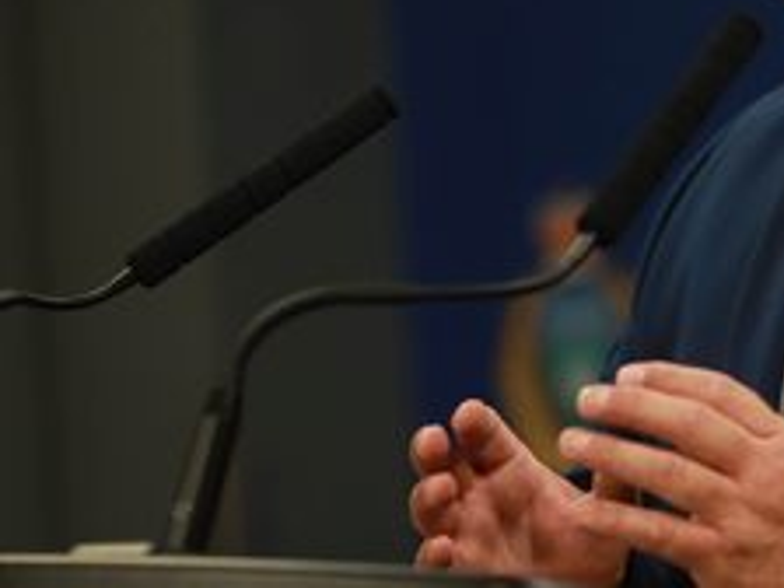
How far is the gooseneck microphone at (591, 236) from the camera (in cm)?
427.3
